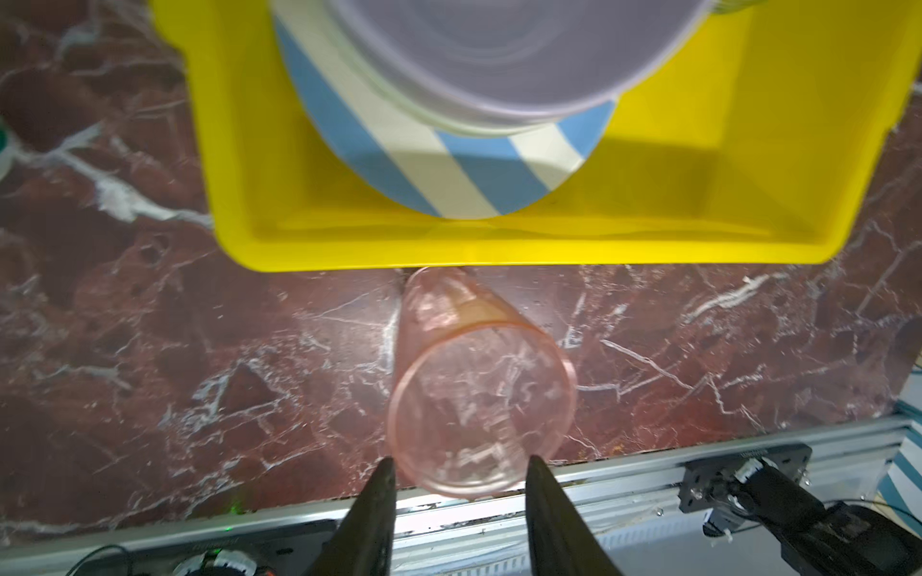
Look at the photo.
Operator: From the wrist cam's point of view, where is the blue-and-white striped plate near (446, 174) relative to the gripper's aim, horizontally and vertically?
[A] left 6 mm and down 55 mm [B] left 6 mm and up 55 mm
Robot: B
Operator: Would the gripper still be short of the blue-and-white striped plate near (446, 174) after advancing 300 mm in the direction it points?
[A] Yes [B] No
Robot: B
